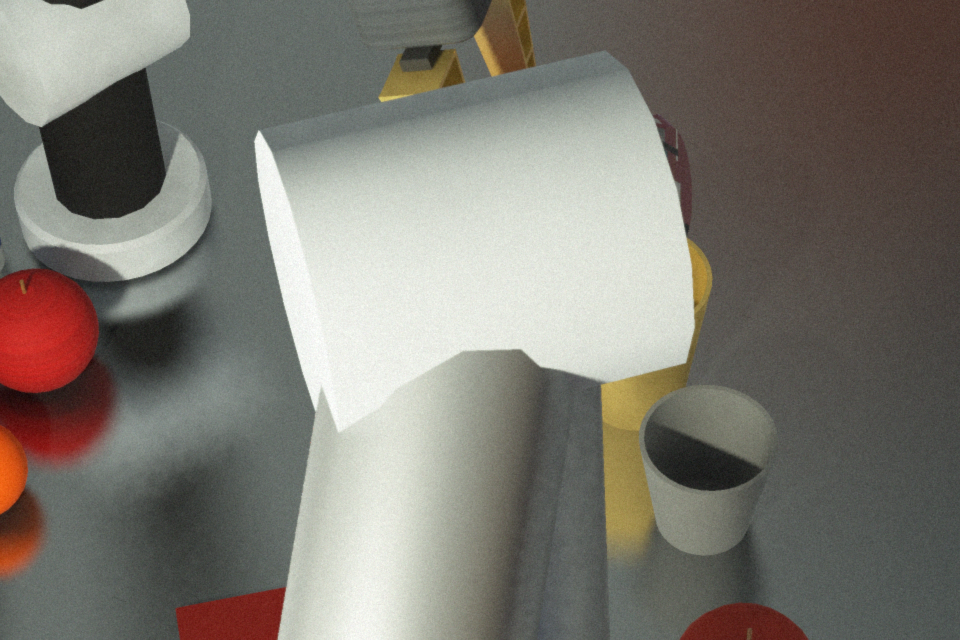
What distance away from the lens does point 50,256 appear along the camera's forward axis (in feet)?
4.744

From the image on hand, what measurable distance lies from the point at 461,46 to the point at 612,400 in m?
0.362

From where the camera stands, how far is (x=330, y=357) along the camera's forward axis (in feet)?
2.205

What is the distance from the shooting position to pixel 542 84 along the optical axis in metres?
0.707

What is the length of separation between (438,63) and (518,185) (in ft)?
0.859

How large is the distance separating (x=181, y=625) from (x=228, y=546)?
6.3cm

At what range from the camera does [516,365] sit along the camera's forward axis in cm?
69.0

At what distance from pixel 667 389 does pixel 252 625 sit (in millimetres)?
282

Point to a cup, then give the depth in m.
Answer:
(706, 458), 1.319 m

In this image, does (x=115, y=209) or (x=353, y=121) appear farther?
(x=115, y=209)

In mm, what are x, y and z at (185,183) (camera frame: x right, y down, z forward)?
(-193, -89, 1461)

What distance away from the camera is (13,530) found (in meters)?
1.326

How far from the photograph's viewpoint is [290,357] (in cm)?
140.7

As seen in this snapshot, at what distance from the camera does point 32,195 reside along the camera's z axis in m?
1.458

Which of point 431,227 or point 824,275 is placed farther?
point 824,275

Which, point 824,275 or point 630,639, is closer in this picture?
point 630,639

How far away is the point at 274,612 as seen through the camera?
50.19 inches

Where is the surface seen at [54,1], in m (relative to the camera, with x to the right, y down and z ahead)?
(-0.249, -0.186, 1.304)
